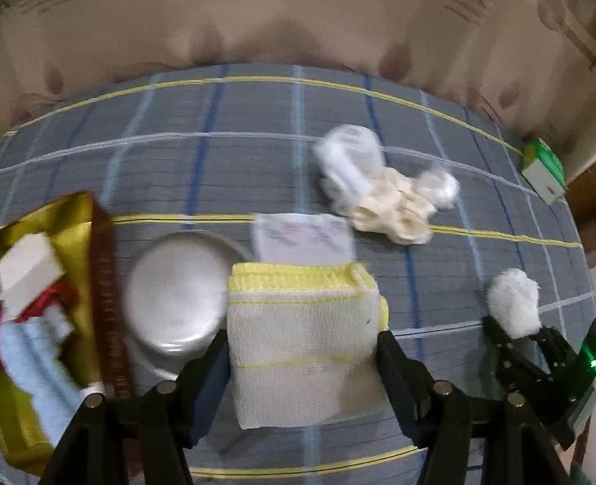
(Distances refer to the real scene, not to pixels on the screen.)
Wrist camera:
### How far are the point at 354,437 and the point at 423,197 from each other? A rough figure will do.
0.23 m

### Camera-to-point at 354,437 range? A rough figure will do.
0.17 m

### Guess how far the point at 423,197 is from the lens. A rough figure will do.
0.25 m

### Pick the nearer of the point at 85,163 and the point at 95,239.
the point at 95,239

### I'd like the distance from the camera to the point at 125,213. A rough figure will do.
0.22 m

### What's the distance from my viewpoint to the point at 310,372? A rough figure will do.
0.10 m

